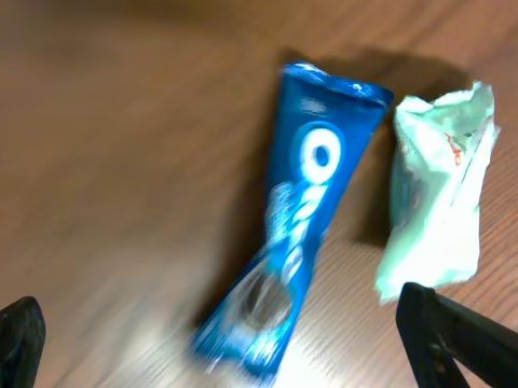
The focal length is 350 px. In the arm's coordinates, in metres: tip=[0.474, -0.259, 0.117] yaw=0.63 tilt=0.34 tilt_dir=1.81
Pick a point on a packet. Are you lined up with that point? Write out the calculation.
Packet: at (446, 128)
Going straight down, the gripper lands at: (185, 224)
Offset right in the picture: about 0.140 m
Offset up in the picture: about 0.059 m
Picture right, in the arm's axes = (cos(yaw), sin(yaw)) = (cos(0.63), sin(0.63)) = (0.808, 0.589)
Picture up, in the arm's axes = (-sin(yaw), cos(yaw)) = (-0.589, 0.808)
Move = offset right * picture right + offset up * picture up = 0.140 * (0.808, 0.589) + 0.059 * (-0.589, 0.808) = (0.078, 0.130) m
Goal = tip + move = (0.474, -0.259) + (0.078, 0.130) = (0.552, -0.129) m
Distance to move = sqrt(0.078^2 + 0.130^2) = 0.152 m
Lined up (within 0.02 m)? 0.152 >= 0.02, so no
